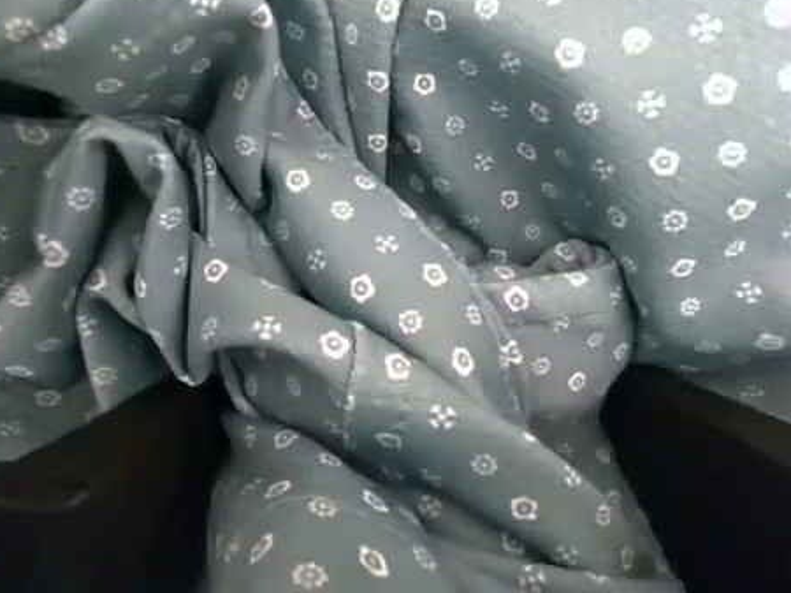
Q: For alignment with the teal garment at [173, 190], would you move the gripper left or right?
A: Left
